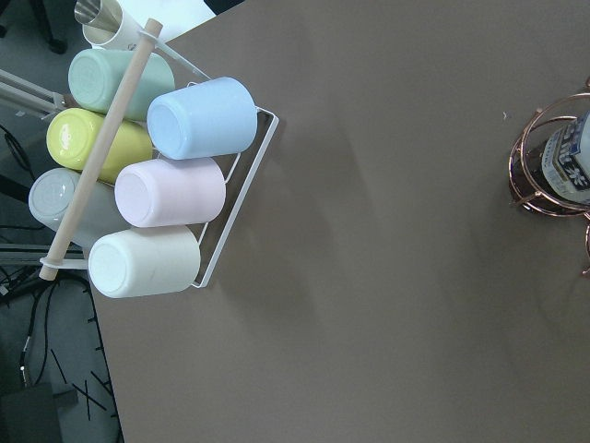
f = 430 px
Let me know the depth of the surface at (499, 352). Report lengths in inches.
The camera is 17 in from the surface at (499, 352).
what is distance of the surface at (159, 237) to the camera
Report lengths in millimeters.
About 408 mm from the camera.
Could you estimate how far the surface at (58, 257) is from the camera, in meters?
Approximately 0.39 m.
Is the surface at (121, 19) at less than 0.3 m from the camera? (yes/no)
No
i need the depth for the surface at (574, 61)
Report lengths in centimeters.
The depth is 43 cm.
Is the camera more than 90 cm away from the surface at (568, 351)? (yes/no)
No
